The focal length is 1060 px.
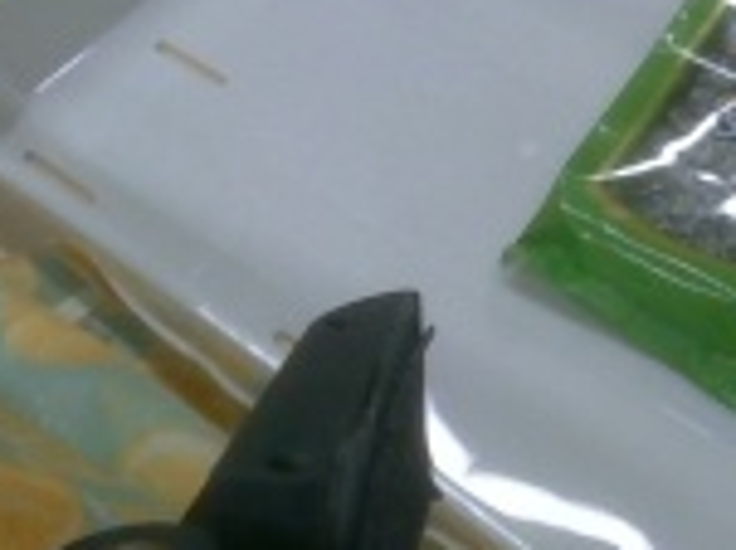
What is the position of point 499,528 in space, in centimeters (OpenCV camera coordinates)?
(2.8, 5.3, 22.1)

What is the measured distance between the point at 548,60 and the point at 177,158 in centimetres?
11.8

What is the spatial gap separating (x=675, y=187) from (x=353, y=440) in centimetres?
20.5

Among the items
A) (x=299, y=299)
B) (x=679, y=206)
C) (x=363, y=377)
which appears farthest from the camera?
(x=299, y=299)

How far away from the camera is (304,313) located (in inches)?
11.76

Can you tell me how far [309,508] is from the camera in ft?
0.236

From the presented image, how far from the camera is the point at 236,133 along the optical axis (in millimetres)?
341

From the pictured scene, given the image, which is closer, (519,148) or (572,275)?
(572,275)

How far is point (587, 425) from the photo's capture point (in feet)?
0.851

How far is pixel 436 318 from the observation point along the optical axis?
287 mm

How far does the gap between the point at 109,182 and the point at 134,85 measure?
0.040 meters

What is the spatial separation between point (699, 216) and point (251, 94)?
0.155 metres

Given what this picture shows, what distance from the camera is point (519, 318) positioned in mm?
280

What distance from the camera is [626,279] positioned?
263mm

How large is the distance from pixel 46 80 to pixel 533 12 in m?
0.160

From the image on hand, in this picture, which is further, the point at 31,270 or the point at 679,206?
the point at 31,270

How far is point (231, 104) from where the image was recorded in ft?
1.142

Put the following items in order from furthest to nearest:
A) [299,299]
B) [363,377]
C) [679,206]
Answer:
[299,299]
[679,206]
[363,377]

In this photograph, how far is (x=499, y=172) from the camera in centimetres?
30.9

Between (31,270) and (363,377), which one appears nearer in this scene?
(363,377)

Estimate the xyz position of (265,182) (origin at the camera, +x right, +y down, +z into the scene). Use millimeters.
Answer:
(-29, -27, 327)

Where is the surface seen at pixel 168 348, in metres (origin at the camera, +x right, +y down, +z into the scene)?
(-0.052, 0.020, 0.298)

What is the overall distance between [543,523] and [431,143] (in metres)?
0.124
